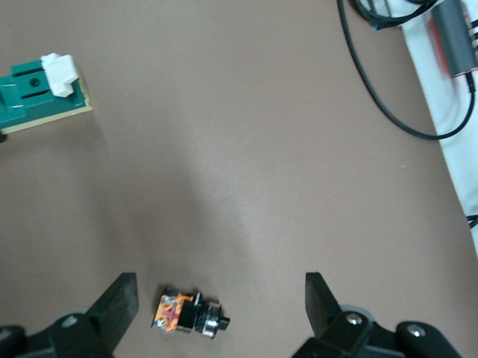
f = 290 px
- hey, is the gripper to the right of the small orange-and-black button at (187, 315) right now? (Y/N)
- Y
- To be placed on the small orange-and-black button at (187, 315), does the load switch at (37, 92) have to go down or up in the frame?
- Down
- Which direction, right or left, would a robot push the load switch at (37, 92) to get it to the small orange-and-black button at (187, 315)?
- Right
